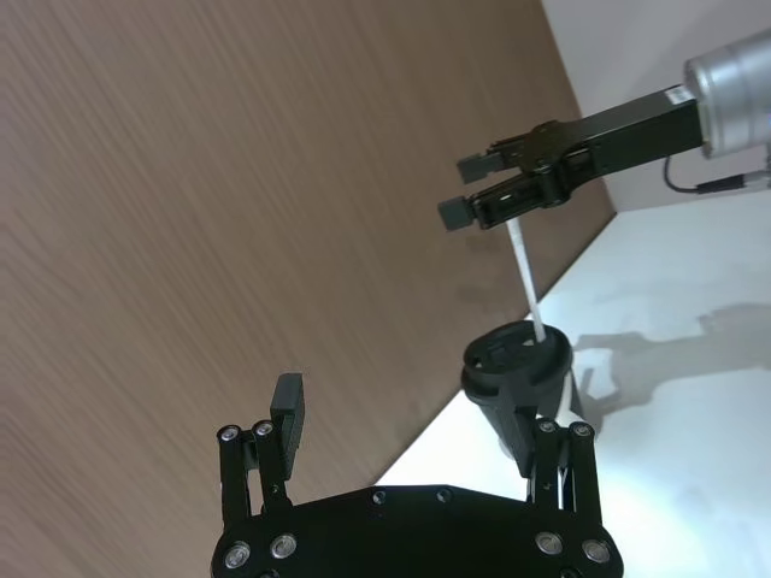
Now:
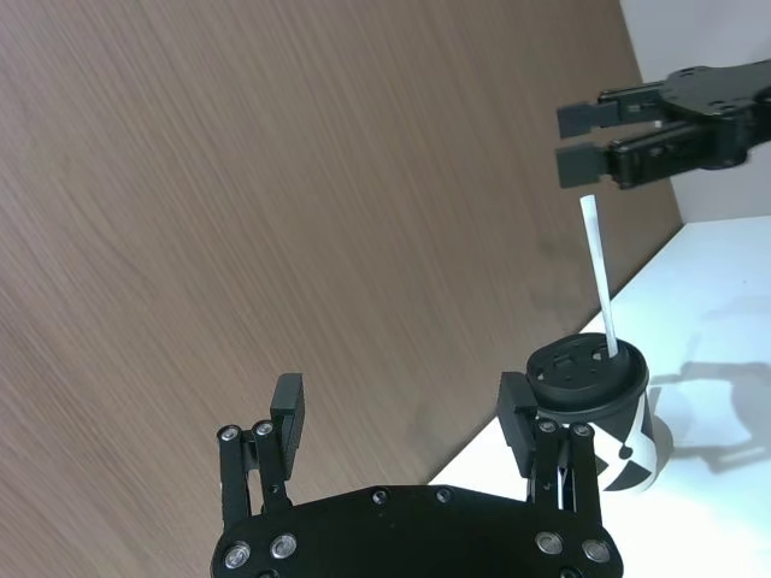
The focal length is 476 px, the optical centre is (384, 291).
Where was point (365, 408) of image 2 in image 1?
[314, 408]
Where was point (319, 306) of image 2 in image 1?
[262, 310]
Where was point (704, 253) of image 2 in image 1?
[632, 240]
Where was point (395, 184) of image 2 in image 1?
[332, 188]
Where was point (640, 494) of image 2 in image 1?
hidden
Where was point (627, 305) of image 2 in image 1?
[561, 293]
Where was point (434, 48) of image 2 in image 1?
[363, 54]
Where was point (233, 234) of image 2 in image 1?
[169, 244]
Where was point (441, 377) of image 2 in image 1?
[389, 373]
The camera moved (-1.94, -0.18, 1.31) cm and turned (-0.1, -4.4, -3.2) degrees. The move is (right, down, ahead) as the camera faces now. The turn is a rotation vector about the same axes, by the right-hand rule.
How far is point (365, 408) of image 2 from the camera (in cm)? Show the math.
Same point in image 1: (314, 408)
Lens distortion: small
With the camera's turn undone = (314, 408) rotated by (0.1, 4.4, 3.2) degrees = (345, 403)
Parallax in x = 345 - 365 = -20 px
Pixels from centre = 345 - 384 = -39 px
Depth = (focal length × move right - pixels from centre × move ahead) / parallax = (476 × (-1.94) - (-39) × 1.31) / (-20) = (-923.44 - (-51.09)) / (-20) = -872.35 / (-20) = 43.6 cm
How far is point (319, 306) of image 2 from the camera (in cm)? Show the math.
Same point in image 1: (262, 310)
Lens distortion: small
With the camera's turn undone = (262, 310) rotated by (0.1, 4.4, 3.2) degrees = (299, 303)
Parallax in x = 299 - 319 = -20 px
Pixels from centre = 299 - 384 = -85 px
Depth = (focal length × move right - pixels from centre × move ahead) / parallax = (476 × (-1.94) - (-85) × 1.31) / (-20) = (-923.44 - (-111.35)) / (-20) = -812.09 / (-20) = 40.6 cm
